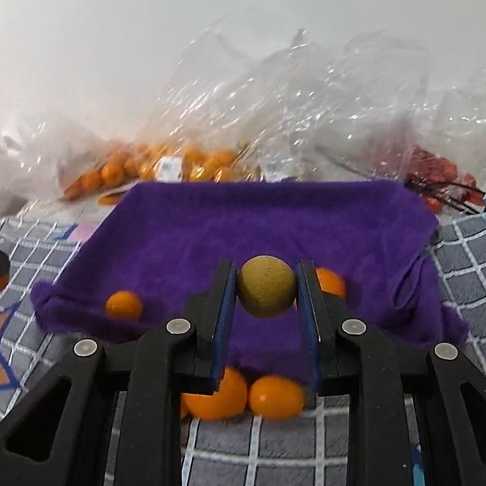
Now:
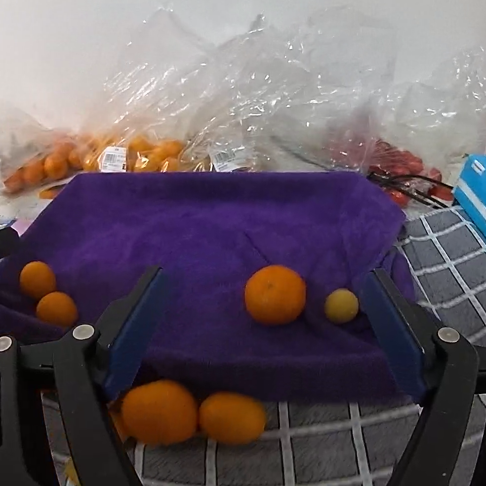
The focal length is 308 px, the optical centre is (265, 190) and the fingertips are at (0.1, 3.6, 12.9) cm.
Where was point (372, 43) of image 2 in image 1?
[406, 63]
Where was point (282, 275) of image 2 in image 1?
[325, 275]
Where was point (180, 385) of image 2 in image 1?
[235, 370]
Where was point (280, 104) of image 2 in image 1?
[323, 119]
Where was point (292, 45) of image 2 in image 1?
[333, 69]
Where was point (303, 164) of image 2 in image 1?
[346, 173]
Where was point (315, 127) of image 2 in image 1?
[357, 139]
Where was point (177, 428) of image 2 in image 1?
[229, 407]
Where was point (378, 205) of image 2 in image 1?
[413, 212]
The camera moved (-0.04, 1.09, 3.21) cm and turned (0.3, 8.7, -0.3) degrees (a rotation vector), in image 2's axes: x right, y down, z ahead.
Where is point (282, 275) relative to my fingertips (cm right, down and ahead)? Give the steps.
Match in image 1: (325, 275)
Lens distortion: small
Without the rotation = (325, 275) rotated by (-0.3, -8.7, 0.3) degrees = (277, 275)
Shift in x = 277 - 282 = -5 px, too small to triangulate
Depth by eye ≈ 19.8 cm
Right of the camera = (x - centre x) * depth / focal length = (282 - 265) * 19.8 / 308 = 1.1 cm
Down from the camera = (y - centre y) * depth / focal length = (275 - 190) * 19.8 / 308 = 5.5 cm
Offset = (right, down, depth) - fingertips = (1.1, 5.5, 19.8) - (0.1, 3.6, 12.9) = (1.0, 1.9, 6.9) cm
Between the fingers? no
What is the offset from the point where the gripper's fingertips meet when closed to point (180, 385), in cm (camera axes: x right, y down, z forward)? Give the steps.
Match in image 1: (235, 370)
Lens distortion: too large to triangulate
Depth by eye ≈ 14.1 cm
Right of the camera ≈ -4.7 cm
Down from the camera ≈ 10.8 cm
Offset = (right, down, depth) - fingertips = (-4.7, 10.8, 14.1) - (0.1, 3.6, 12.9) = (-4.8, 7.2, 1.2) cm
Between the fingers? no
